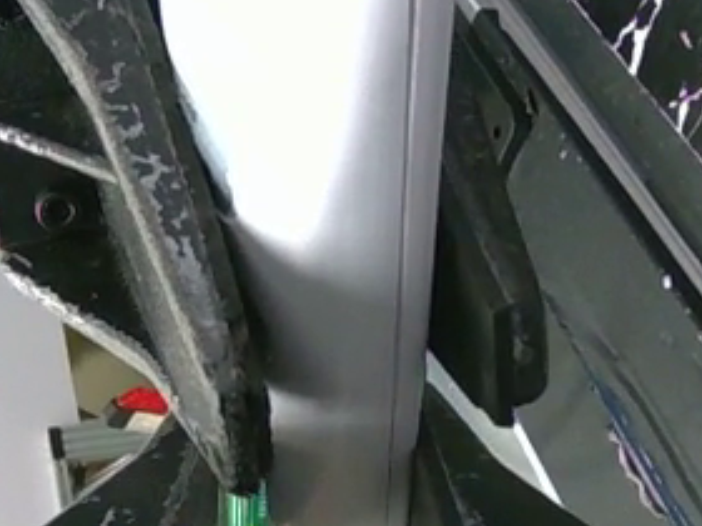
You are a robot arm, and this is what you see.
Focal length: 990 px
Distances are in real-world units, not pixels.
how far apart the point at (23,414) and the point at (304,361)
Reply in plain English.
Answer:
Straight-line distance, the point at (23,414) to the point at (304,361): 2453 millimeters.
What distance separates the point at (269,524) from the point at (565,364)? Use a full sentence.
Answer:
The direct distance between the point at (269,524) and the point at (565,364) works out to 315 millimeters.
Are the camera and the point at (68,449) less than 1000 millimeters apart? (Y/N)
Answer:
N
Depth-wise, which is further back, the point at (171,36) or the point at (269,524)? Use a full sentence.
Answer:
Between the point at (171,36) and the point at (269,524), the more distant from the lens is the point at (269,524).
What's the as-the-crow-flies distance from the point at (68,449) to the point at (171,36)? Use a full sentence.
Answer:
In the real scene, the point at (68,449) and the point at (171,36) are separated by 2367 millimeters, point to point.
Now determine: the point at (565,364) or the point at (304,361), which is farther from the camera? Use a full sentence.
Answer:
Looking at the point at (565,364) and the point at (304,361), the one further back is the point at (565,364).
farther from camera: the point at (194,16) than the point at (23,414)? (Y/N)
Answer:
N
